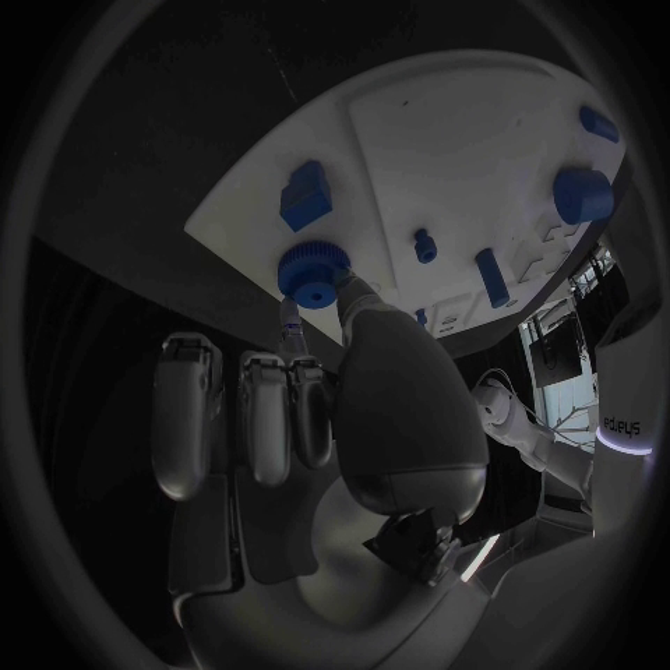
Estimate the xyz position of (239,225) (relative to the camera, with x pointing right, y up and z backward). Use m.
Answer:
(-0.058, 0.055, -0.104)

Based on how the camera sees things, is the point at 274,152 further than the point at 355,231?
No

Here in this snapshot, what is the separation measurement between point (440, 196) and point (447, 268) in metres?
0.07

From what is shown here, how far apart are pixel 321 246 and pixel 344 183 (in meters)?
0.04

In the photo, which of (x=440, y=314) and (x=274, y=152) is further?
(x=440, y=314)

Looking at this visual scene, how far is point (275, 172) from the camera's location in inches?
3.18

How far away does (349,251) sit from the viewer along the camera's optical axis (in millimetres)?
137

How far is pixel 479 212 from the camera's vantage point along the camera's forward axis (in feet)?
0.29

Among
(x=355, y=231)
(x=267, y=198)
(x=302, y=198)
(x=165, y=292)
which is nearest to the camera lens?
(x=302, y=198)

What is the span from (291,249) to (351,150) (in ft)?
0.23

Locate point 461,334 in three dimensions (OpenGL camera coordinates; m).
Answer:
(0.302, -0.001, -0.372)

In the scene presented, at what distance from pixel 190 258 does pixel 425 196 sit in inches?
6.75

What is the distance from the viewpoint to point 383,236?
125 millimetres

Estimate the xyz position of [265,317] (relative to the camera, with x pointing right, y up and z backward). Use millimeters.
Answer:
(-78, 16, -220)

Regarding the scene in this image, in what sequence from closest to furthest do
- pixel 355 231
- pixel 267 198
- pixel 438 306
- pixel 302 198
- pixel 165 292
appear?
1. pixel 302 198
2. pixel 267 198
3. pixel 355 231
4. pixel 165 292
5. pixel 438 306

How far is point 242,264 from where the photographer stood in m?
0.13

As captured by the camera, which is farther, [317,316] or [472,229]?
[317,316]

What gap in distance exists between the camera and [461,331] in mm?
355

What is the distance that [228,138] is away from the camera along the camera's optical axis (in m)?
0.07

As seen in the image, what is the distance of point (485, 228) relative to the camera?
9.9 cm

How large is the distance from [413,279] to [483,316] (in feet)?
0.77

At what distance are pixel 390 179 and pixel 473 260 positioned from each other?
0.349 feet

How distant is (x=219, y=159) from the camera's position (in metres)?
0.07
